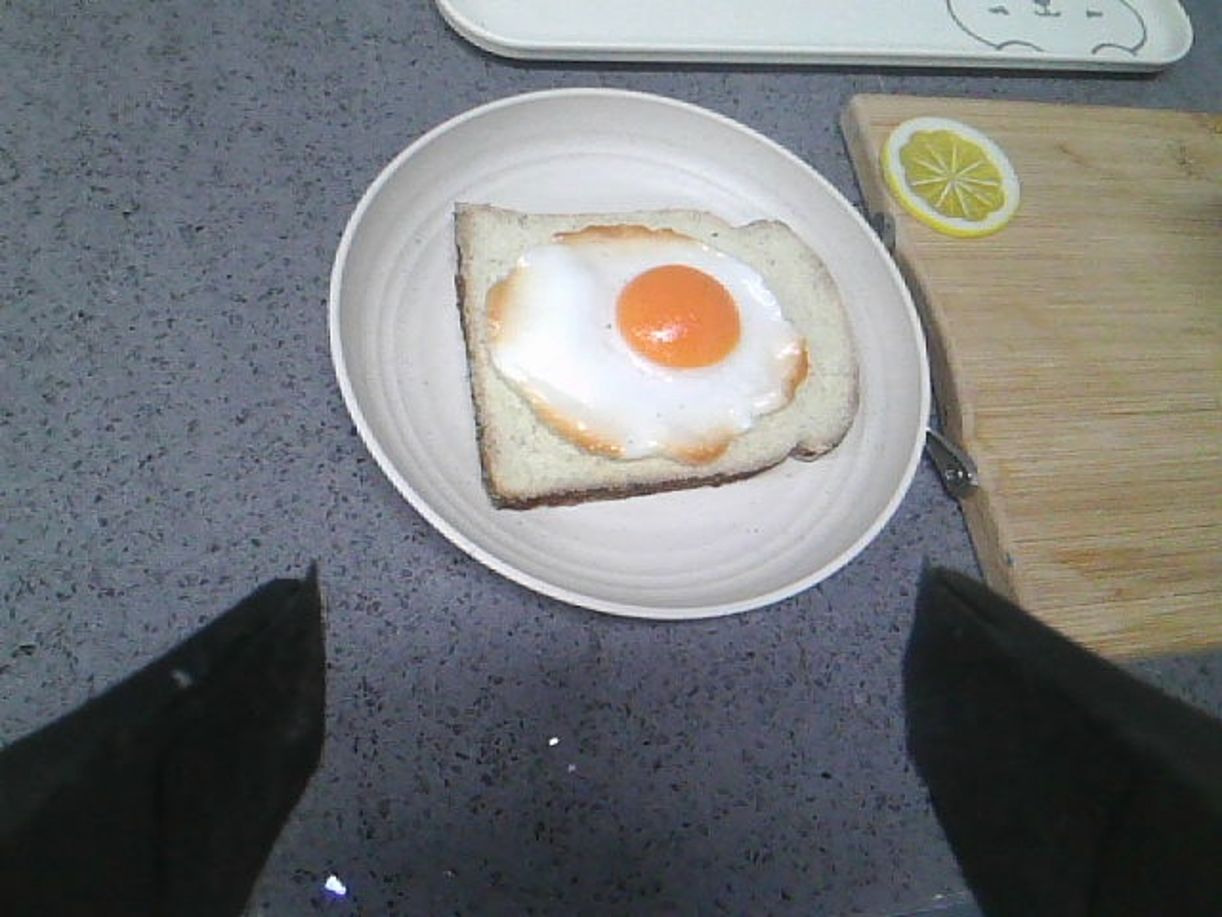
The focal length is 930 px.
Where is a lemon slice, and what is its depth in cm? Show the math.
Pixel: (953, 176)
Edge pixels: (884, 144), (1017, 210)
Span in pixels = sqrt((1017 - 884)^2 + (210 - 144)^2) = 148 px
Real span ≈ 6.1 cm
Depth = focal length * real span / span in pixels = 930 * 6.1 / 148 = 38.3 cm
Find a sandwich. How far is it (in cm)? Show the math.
Pixel: (650, 344)
Edge pixels: (469, 359), (846, 318)
Span in pixels = sqrt((846 - 469)^2 + (359 - 318)^2) = 379 px
Real span ≈ 13.5 cm
Depth = focal length * real span / span in pixels = 930 * 13.5 / 379 = 33.1 cm
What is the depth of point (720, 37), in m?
0.415
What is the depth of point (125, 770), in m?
0.071
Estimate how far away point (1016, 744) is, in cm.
8.3
